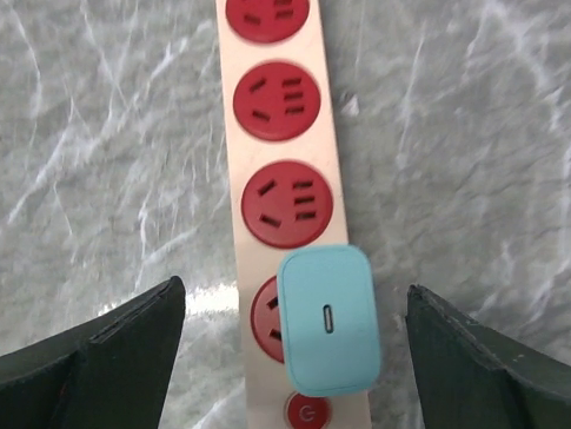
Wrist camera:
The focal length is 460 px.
Q1. Say which is nearer to the lens: point (218, 250) or point (277, 220).
A1. Point (277, 220) sits closer.

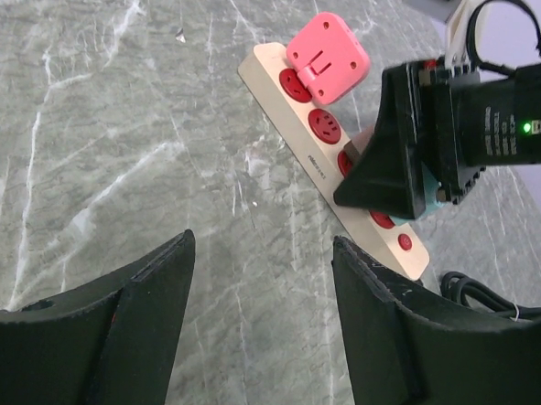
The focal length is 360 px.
Q2. Say which is nearer to the lens: point (232, 122) or point (19, 178).
A2. Point (19, 178) sits closer.

